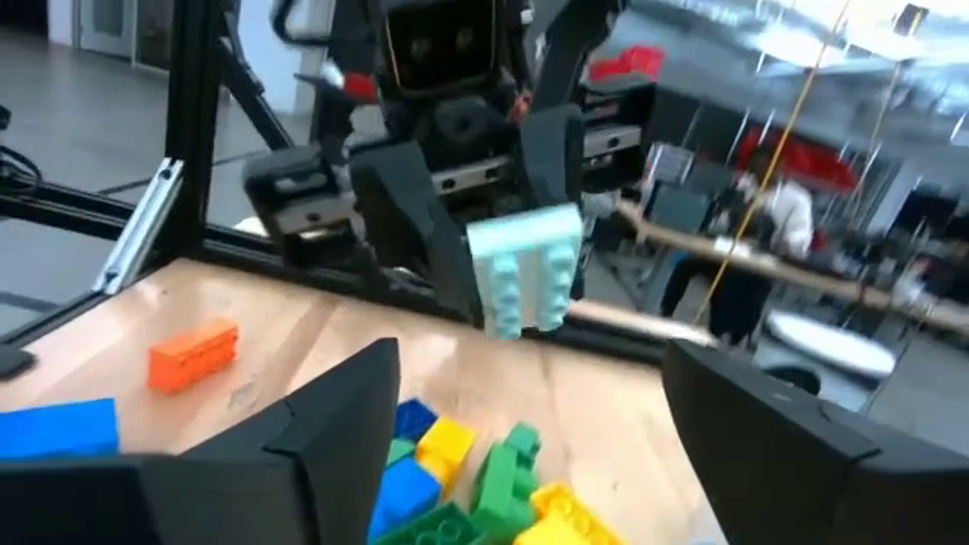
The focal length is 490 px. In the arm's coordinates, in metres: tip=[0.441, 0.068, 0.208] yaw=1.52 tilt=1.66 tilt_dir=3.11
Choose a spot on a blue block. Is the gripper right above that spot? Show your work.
Blue block: pixel (71, 429)
Where the gripper would land: below the picture
Error right in the picture ≈ -0.200 m
Error up in the picture ≈ 0.126 m
Picture right, in the arm's axes = (cos(yaw), sin(yaw)) = (cos(1.52), sin(1.52)) = (0.051, 0.999)
Picture up, in the arm's axes = (-sin(yaw), cos(yaw)) = (-0.999, 0.051)
Move = error right * picture right + error up * picture up = -0.200 * (0.051, 0.999) + 0.126 * (-0.999, 0.051) = (-0.136, -0.193) m
Target = tip + move = (0.441, 0.068) + (-0.136, -0.193) = (0.305, -0.125) m
Length of the move = sqrt((-0.136)^2 + (-0.193)^2) = 0.236 m
Lined up (within 0.02 m)? 0.236 >= 0.02, so no
